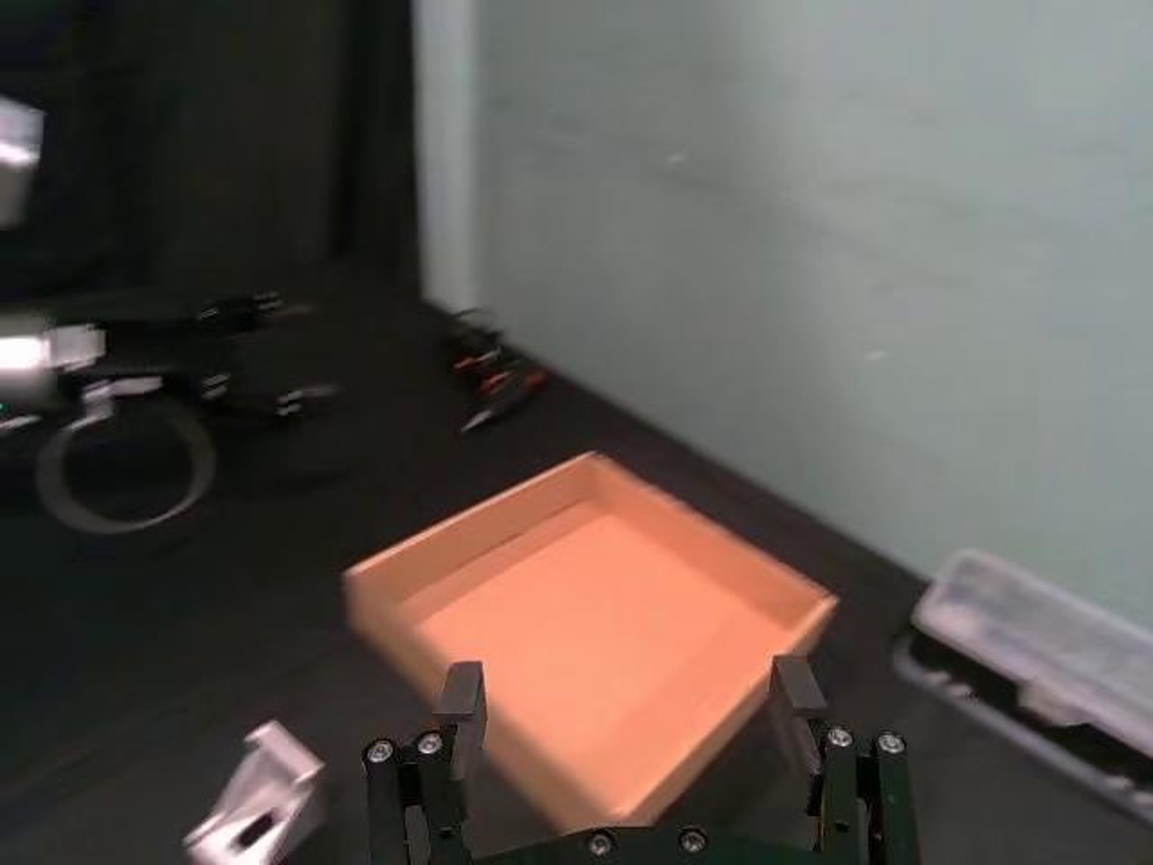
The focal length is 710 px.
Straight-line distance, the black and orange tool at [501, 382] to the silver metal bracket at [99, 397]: thirty-two centimetres.
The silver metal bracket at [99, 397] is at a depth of forty centimetres.
